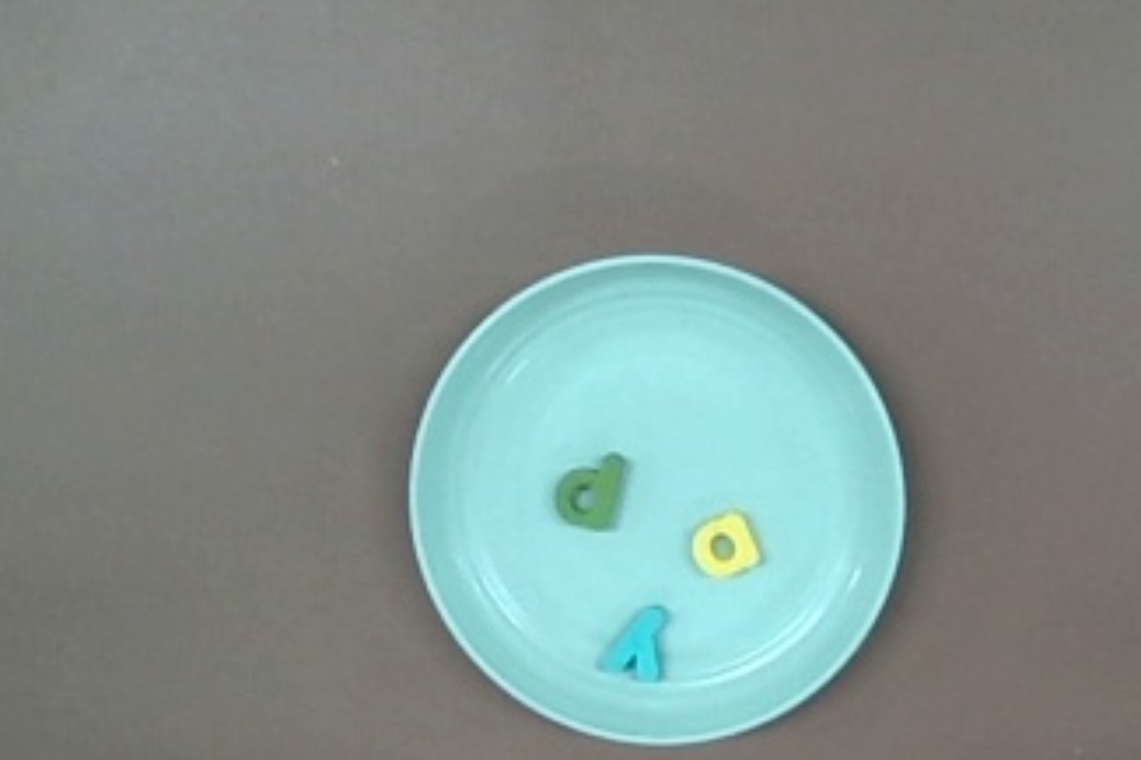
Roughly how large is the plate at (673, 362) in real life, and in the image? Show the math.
Real size ≈ 19.9 cm
Edges: (411, 500), (904, 500)
Apparent size = 904 - 411 = 493 px
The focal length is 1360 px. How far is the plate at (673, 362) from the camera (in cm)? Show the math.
Distance = focal length · real size / apparent size = 1360 · 19.9 / 493 = 54.9 cm
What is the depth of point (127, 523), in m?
0.577
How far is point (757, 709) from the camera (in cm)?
56.7
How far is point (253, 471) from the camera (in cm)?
57.0
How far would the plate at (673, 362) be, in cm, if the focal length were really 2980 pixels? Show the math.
Distance = focal length · real size / apparent size = 2980 · 19.9 / 493 = 120.3 cm
